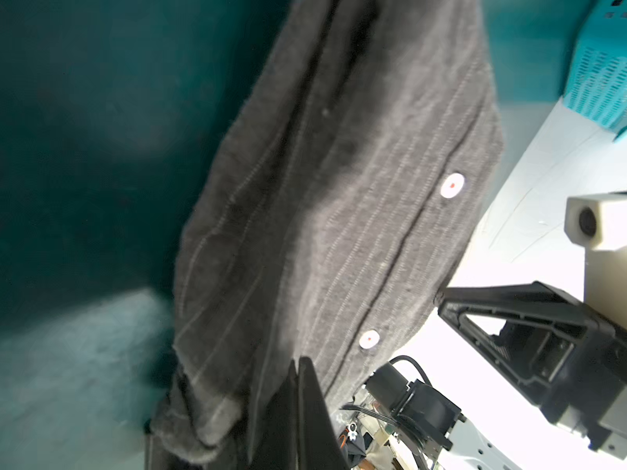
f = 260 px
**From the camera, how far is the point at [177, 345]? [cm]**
8.6

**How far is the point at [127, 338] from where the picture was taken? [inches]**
3.3

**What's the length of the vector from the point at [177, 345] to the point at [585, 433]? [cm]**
25.4

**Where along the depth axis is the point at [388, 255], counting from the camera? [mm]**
136

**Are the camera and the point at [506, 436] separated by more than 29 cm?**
yes

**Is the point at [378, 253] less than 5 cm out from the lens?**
no

